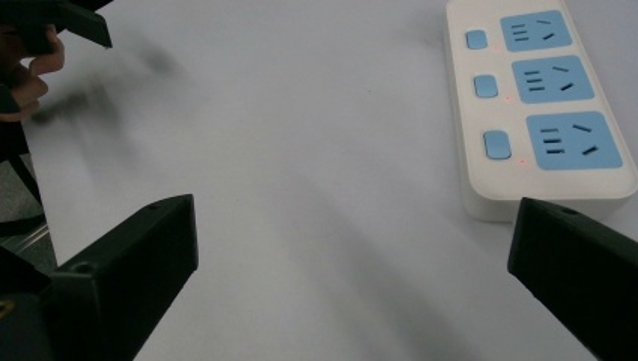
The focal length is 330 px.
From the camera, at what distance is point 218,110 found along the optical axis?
0.280 m

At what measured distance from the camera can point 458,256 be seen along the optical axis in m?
0.172

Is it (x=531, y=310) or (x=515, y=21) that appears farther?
(x=515, y=21)

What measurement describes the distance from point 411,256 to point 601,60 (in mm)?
181

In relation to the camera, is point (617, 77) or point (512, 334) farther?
point (617, 77)

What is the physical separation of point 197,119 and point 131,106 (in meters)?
0.089

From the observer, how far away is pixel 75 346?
0.056 meters

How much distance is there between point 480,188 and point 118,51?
16.35 inches

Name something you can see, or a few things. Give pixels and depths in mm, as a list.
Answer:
- strip [539,106]: 173 mm

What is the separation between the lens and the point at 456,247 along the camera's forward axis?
0.175 metres

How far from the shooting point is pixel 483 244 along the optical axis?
0.563 feet

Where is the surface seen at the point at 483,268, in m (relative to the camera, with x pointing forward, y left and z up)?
(0.166, -0.084, -0.045)

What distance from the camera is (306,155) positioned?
0.761 feet

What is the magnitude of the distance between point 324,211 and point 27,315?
0.164 meters

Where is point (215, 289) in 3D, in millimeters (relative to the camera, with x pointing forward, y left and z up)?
(199, 62, -67)

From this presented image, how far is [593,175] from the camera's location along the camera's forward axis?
5.85 inches

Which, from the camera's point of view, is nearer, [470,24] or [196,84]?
[470,24]

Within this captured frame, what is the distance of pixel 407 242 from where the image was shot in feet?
0.600
